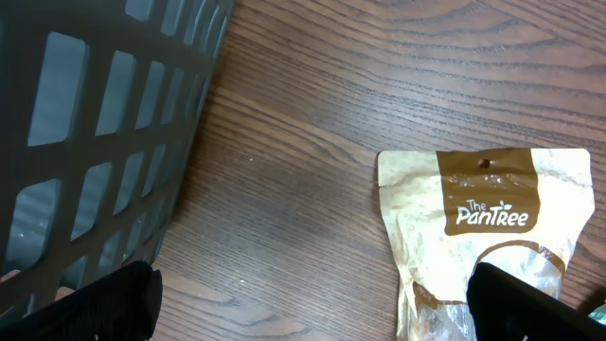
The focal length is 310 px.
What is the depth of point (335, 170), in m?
0.241
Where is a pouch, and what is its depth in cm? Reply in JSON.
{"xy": [488, 227], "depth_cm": 22.2}
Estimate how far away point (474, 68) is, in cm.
22.1
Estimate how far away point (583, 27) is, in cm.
21.3
